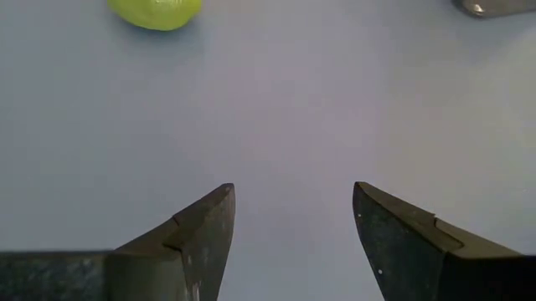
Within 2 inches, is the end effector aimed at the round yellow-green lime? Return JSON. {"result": false}
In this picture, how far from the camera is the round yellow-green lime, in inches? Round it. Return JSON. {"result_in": 7}
